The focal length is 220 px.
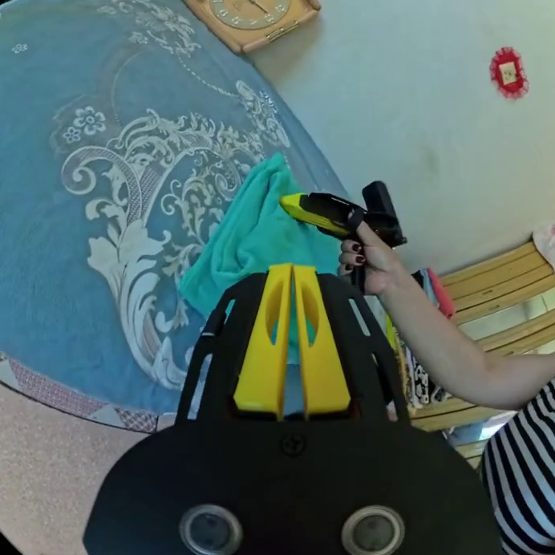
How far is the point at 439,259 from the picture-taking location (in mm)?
1611

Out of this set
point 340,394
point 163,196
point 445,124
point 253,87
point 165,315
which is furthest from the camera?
point 445,124

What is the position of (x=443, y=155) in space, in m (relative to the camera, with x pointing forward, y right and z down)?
(0.903, 0.901, -0.670)

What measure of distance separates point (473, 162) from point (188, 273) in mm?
1539

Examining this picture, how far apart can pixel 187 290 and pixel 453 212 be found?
5.541 feet

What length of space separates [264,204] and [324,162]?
0.803m

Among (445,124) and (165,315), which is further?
(445,124)

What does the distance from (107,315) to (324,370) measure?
6.55 inches

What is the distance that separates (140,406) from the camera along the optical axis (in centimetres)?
16.2

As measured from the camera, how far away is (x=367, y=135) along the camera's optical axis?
908 mm

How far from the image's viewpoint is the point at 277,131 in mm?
620

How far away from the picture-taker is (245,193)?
32.5 centimetres

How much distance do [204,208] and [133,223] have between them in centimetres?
10.4

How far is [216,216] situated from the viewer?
0.959ft

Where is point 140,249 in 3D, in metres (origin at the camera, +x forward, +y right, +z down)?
(0.186, -0.127, -0.025)

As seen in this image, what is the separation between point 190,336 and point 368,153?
1181 mm

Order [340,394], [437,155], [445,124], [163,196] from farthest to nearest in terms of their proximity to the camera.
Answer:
1. [437,155]
2. [445,124]
3. [163,196]
4. [340,394]

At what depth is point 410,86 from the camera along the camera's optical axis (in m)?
0.664

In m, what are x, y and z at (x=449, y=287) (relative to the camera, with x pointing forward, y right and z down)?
(1.662, 1.552, 0.098)

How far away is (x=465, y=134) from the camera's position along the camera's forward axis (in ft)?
2.520

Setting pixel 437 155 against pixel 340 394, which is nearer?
pixel 340 394

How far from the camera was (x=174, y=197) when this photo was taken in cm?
23.5

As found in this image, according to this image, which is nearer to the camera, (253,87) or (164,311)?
(164,311)
